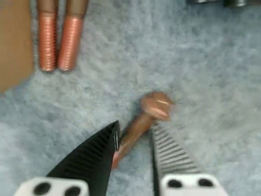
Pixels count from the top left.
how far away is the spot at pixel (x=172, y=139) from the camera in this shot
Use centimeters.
10.3cm
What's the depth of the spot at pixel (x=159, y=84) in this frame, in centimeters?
11.0cm
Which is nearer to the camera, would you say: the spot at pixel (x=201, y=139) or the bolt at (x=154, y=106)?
The bolt at (x=154, y=106)
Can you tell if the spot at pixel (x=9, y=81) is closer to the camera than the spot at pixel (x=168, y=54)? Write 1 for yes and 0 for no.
1
